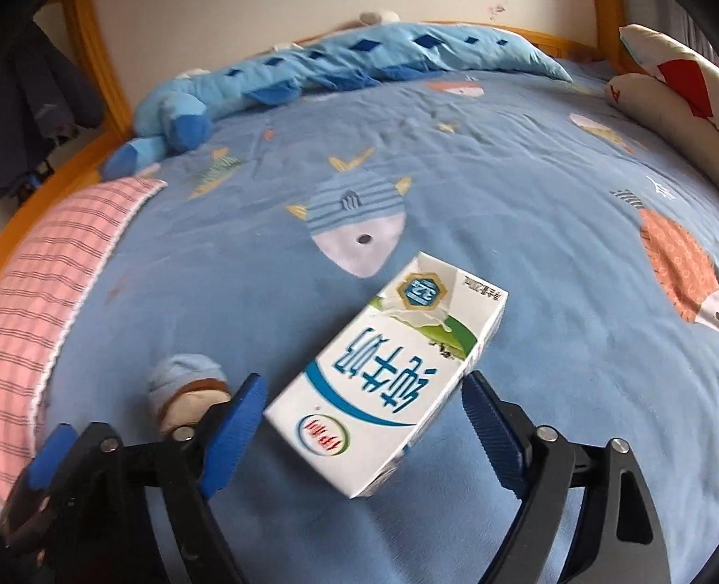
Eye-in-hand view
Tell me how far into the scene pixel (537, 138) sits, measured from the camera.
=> 30.7 cm.
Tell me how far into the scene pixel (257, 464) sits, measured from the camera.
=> 12.3 cm.
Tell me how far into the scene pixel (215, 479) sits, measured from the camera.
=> 6.4 cm.
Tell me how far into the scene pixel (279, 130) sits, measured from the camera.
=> 50.7 cm.
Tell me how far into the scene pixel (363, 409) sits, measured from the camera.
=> 10.1 cm.
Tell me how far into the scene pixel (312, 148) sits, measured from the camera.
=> 39.0 cm.
